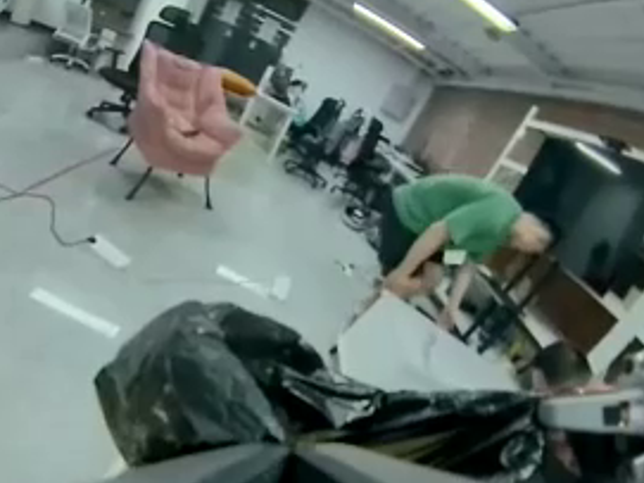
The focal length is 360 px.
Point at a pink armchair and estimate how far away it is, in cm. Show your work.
Position in the image: (184, 101)
Edges: (129, 117), (235, 144)
Span in pixels = √((235 − 129)² + (144 − 117)²) = 109 px
Physical span ≈ 69.4 cm
Distance from the camera = focal length × physical span ÷ span in pixels = 360 × 69.4 ÷ 109 = 229.2 cm
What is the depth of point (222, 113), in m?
2.372
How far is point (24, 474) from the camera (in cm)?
71.9
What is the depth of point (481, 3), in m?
2.508
